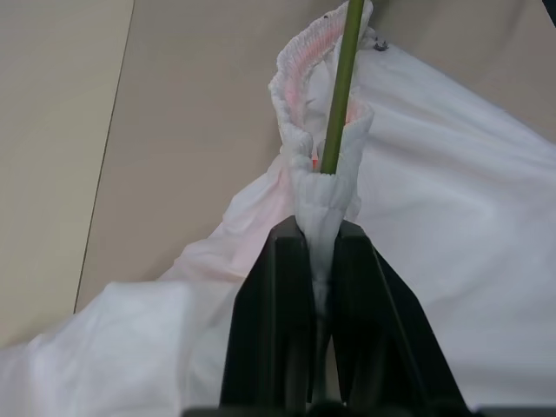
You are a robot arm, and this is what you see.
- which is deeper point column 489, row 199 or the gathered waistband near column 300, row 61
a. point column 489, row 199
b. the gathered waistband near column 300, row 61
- a. point column 489, row 199
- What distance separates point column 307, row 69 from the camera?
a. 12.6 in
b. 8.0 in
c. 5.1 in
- c. 5.1 in
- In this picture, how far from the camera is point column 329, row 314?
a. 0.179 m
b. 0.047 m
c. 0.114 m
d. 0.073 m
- d. 0.073 m
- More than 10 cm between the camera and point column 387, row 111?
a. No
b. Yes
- b. Yes
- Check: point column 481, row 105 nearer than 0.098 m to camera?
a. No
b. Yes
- a. No
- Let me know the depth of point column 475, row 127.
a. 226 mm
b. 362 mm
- a. 226 mm
